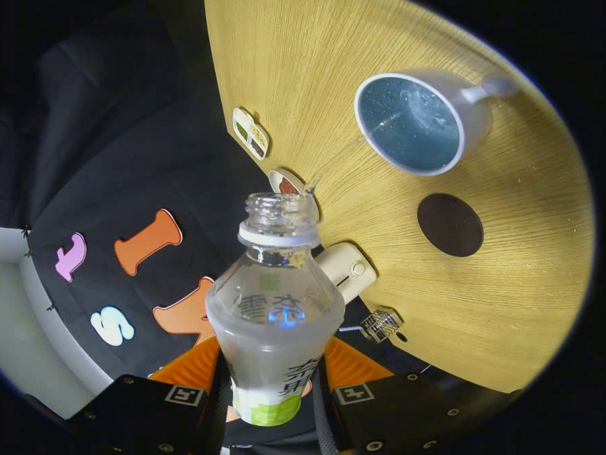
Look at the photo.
How far is the cup at pixel (420, 121) from the coaster at pixel (450, 224)?
A. 0.356 metres B. 0.040 metres C. 0.083 metres D. 0.172 metres
-> D.
Camera-to-cup at pixel (420, 121) range?
A. 0.171 metres B. 0.256 metres
-> A.
Find how much deeper point (113, 211) is than the coaster at pixel (450, 224) in this image.
A. 0.413 metres B. 0.268 metres
-> A.
Who's farther from the camera here, point (384, 149) or point (122, 241)?
A. point (384, 149) B. point (122, 241)
-> B.
